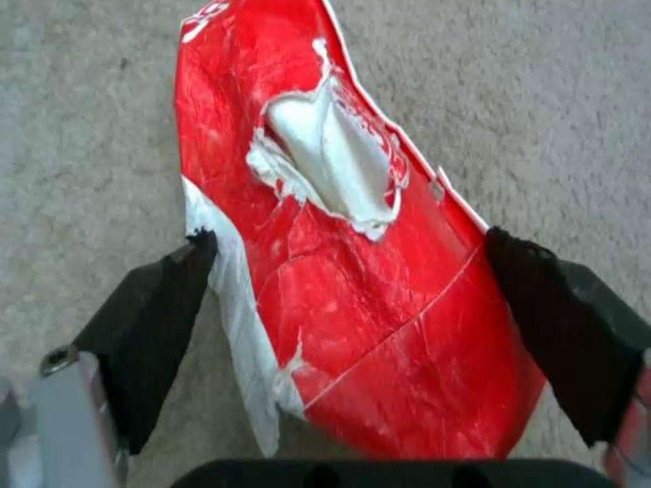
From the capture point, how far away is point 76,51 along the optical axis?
0.131 m

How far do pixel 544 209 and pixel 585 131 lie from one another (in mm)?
46

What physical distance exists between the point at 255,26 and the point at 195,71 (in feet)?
0.090

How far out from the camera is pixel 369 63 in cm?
14.9

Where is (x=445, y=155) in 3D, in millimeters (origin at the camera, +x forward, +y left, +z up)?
(142, -51, 29)

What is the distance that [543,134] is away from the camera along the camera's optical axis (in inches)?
6.01

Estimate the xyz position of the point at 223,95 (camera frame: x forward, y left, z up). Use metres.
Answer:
(0.130, 0.041, 0.045)

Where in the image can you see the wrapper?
[380, 338]

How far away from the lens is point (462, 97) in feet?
0.491

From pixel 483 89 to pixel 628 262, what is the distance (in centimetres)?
8.3

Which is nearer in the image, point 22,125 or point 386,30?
point 22,125

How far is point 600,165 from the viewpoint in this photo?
0.506 feet

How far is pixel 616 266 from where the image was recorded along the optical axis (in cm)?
14.1

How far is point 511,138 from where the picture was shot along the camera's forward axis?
148 millimetres

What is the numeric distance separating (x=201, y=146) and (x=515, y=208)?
0.425 ft

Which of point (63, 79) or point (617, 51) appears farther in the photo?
point (617, 51)

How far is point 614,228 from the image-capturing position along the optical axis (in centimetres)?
14.6
